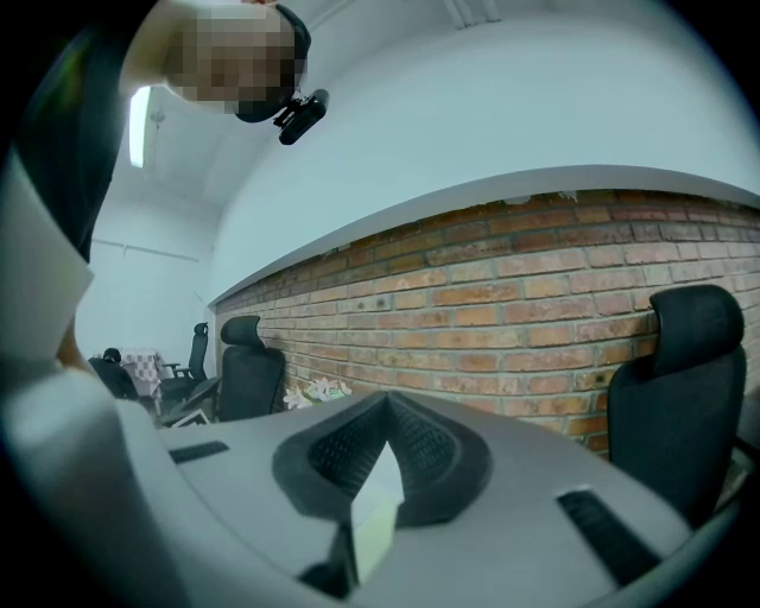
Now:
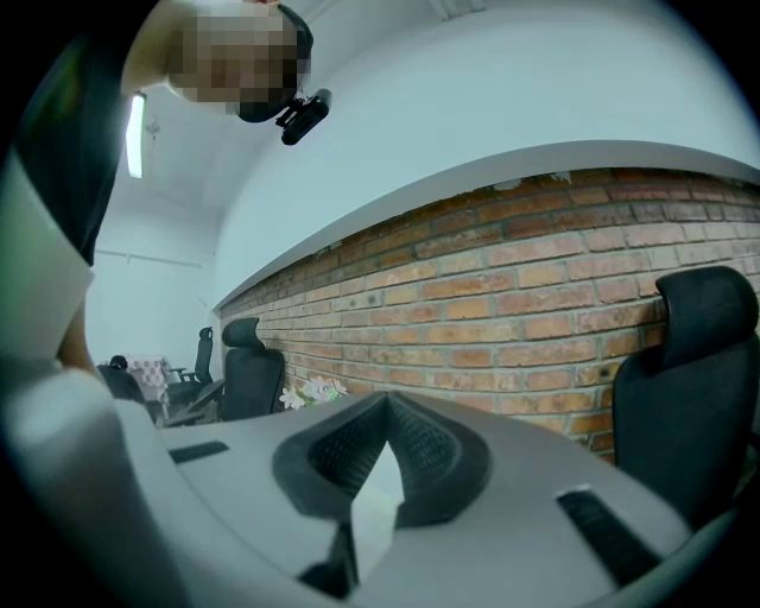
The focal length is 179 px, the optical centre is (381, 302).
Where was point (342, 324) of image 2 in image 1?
[349, 326]
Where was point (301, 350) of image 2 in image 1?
[303, 351]
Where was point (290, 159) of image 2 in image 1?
[293, 160]
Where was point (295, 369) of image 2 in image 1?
[296, 370]
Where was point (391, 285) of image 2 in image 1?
[400, 290]
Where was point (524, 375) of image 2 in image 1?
[526, 380]
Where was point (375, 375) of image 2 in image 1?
[382, 378]
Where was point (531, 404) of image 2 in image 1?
[532, 407]
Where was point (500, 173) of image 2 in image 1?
[509, 191]
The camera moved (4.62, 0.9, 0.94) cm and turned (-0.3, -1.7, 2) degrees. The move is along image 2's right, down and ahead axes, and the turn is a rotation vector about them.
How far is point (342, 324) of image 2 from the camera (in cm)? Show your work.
Match in image 1: (349, 326)
Lens distortion: small
Without the rotation = (349, 326) rotated by (0.3, 1.7, -2) degrees = (355, 326)
Disparity in x = 355 - 342 = 13 px
Pixels from centre = 355 - 381 = -26 px
Depth = (focal length * move right - pixels from centre * move ahead) / disparity = (179 * 4.62 - (-26) * 0.94) / 13 = (826.98 - (-24.44)) / 13 = 851.42 / 13 = 65.5 cm
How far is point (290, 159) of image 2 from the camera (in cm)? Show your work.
Match in image 1: (293, 160)
Lens distortion: too large to triangulate
Depth by eye ≈ 80.7 cm
